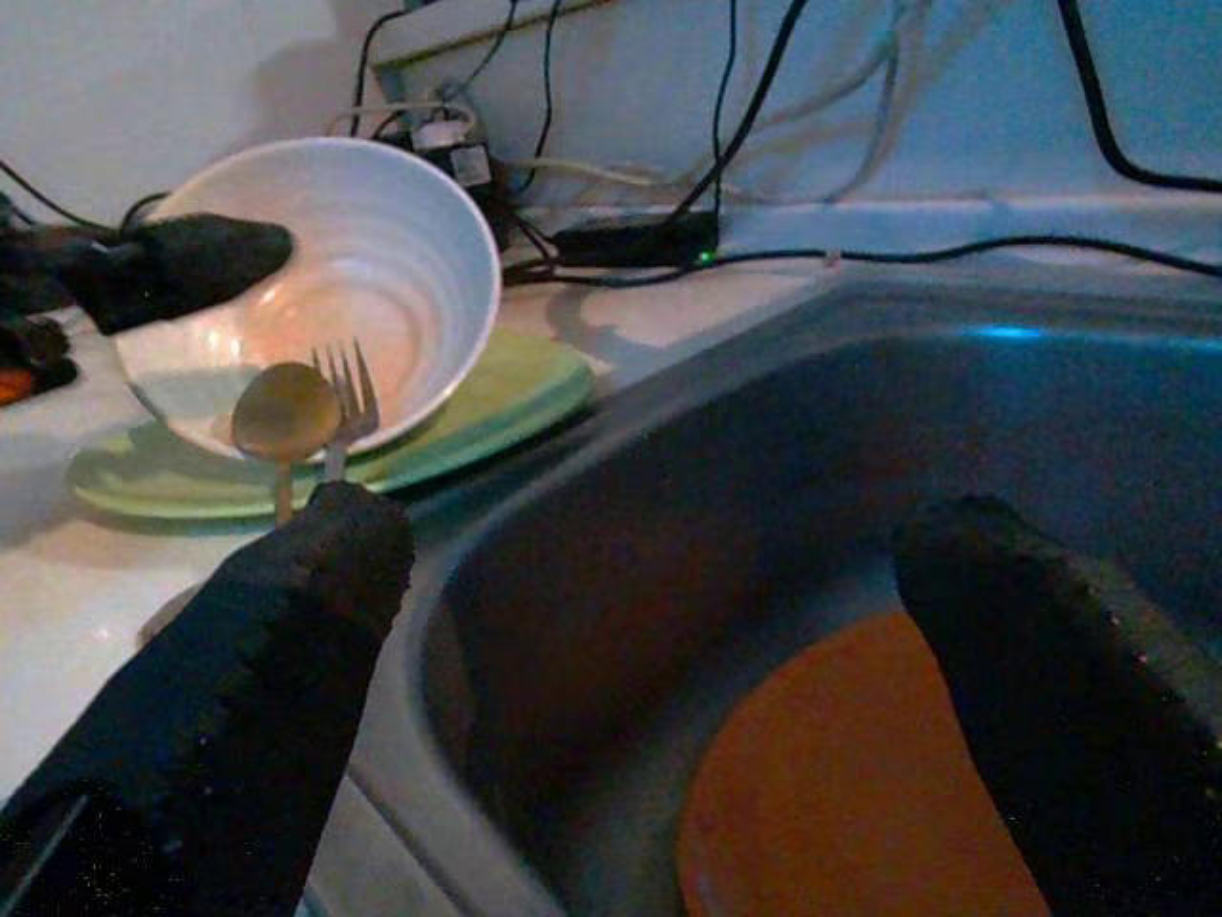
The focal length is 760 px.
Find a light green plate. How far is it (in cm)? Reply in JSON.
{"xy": [142, 472], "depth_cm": 34.2}
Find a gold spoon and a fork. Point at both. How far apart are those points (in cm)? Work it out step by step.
Gold spoon: at (287, 415), depth ≈ 29.8 cm
Fork: at (358, 400), depth ≈ 32.7 cm
Offset across the image ≈ 2.0 cm
Depth offset = 32.7 - 29.8 = 2.9 cm
Total distance = √(offset across the image² + depth offset²) = √(2.0² + 2.9²) = 3.5 cm
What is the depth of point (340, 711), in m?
0.080
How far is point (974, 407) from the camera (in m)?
0.378
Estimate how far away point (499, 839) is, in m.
0.158
